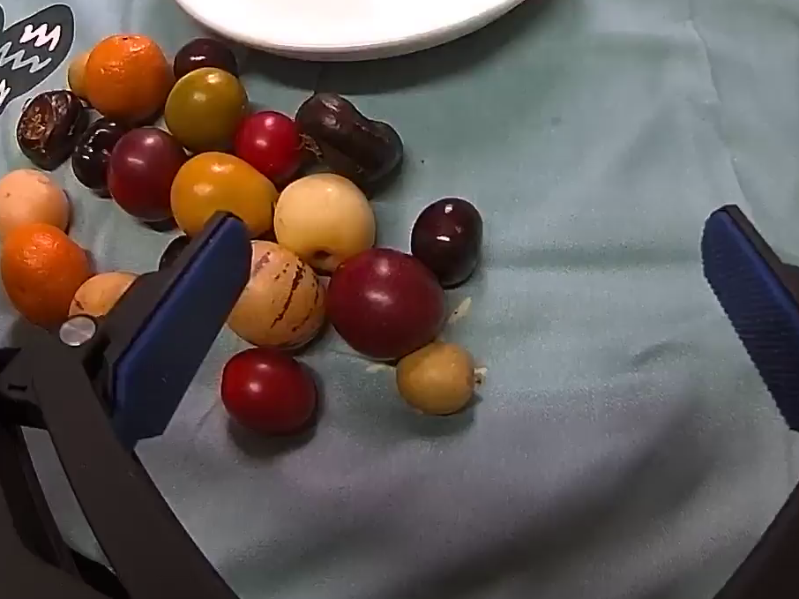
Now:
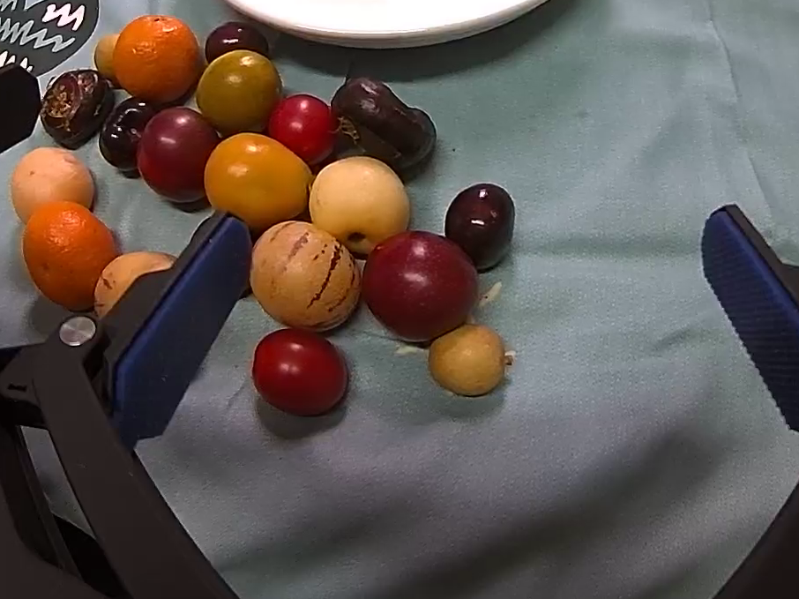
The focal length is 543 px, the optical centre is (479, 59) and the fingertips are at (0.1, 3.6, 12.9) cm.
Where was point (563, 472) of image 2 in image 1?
[534, 493]
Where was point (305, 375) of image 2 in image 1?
[274, 394]
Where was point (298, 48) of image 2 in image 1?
[267, 63]
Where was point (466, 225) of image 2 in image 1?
[432, 241]
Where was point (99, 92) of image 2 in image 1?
[72, 112]
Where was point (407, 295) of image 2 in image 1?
[371, 314]
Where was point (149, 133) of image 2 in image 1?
[118, 153]
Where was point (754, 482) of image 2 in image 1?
[739, 497]
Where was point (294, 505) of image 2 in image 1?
[264, 524]
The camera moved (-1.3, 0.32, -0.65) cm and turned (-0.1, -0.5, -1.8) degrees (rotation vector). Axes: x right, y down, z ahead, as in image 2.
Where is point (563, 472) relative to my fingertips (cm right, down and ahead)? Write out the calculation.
Match in image 1: (534, 493)
Lens distortion: too large to triangulate
Depth ≈ 14.5 cm
Right of the camera ≈ 2.9 cm
Down from the camera ≈ 14.2 cm
Offset = (right, down, depth) − fingertips = (2.9, 14.2, 14.5) − (0.1, 3.6, 12.9) = (2.8, 10.6, 1.6) cm
Would the fingertips close on that exact spot? no
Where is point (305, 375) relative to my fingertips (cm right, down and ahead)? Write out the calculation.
Match in image 1: (274, 394)
Lens distortion: too large to triangulate
Depth ≈ 14.9 cm
Right of the camera ≈ -5.7 cm
Down from the camera ≈ 10.3 cm
Offset = (right, down, depth) − fingertips = (-5.7, 10.3, 14.9) − (0.1, 3.6, 12.9) = (-5.8, 6.7, 2.0) cm
Would the fingertips close on that exact spot? no
